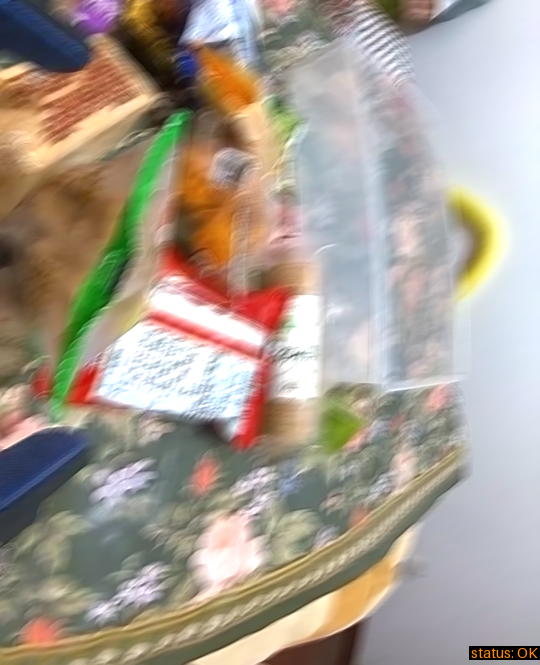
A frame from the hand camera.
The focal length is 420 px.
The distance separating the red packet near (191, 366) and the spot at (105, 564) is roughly 108 mm.
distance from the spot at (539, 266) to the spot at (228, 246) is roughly 1383 mm
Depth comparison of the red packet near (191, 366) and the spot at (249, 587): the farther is the spot at (249, 587).
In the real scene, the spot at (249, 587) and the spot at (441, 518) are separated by 1480 mm, point to point.
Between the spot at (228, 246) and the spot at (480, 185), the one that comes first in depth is the spot at (228, 246).
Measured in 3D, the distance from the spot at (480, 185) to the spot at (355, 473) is 1327 mm.
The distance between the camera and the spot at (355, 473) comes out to 356 mm.
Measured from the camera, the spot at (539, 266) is 1206 mm away.
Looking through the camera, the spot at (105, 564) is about 171 mm away.
